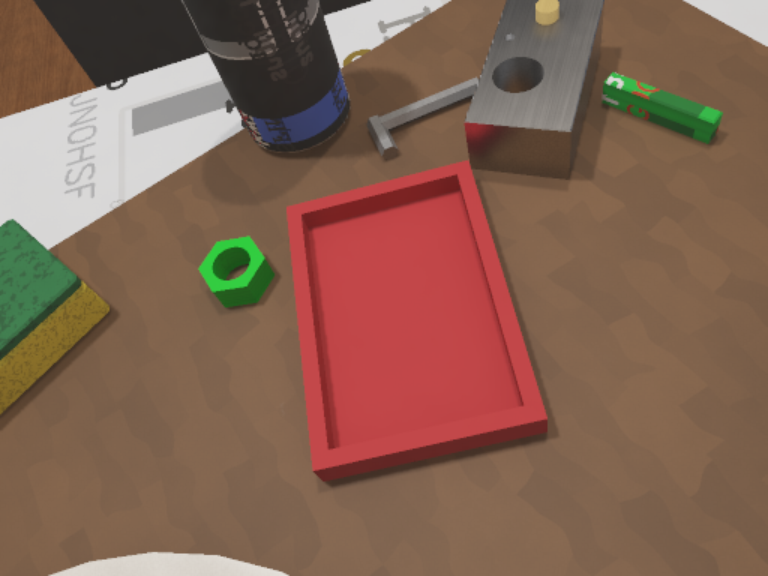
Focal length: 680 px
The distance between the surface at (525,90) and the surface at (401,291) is 4.4 inches.
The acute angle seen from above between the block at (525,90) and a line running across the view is 72°.
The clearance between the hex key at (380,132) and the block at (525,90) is 0.2 inches.
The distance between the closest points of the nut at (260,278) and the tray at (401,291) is 0.4 inches.
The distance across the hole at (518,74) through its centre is 0.9 inches.
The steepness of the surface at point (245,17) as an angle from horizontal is 90°.
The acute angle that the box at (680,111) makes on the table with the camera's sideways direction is 41°.
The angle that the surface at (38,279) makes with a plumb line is 90°.
